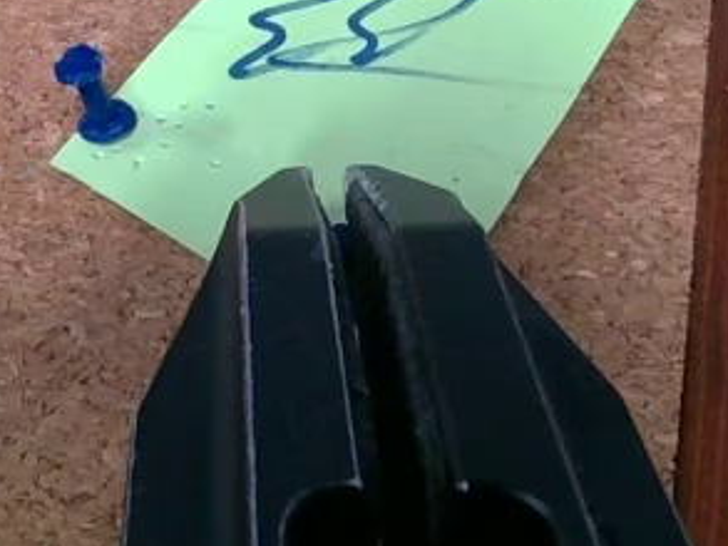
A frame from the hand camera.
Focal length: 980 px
Compute the depth of the pin near (x=95, y=98) in camera coordinates. Tell me briefly.
Relative to the camera, the pin near (x=95, y=98) sits at a depth of 12.2 centimeters.
Seen from the camera, which is farther off, point (x=284, y=83) or point (x=65, y=467)? Tell me briefly.
In this photo, of point (x=284, y=83) and point (x=65, y=467), the more distant one is point (x=284, y=83).
What depth would a depth sensor at the camera report for point (x=570, y=328)? Tell me briefly.
In camera coordinates, point (x=570, y=328) has a depth of 11.8 centimeters.
Estimate how far from the lens point (x=682, y=21) is. Tell me briefly.
From the viewpoint of this photo, point (x=682, y=21) is 14.7 centimeters away.
In this picture, how far from the camera is point (x=234, y=184)? Tell me briefly.
Along the camera's viewing axis, point (x=234, y=184) is 12.4 centimeters out.
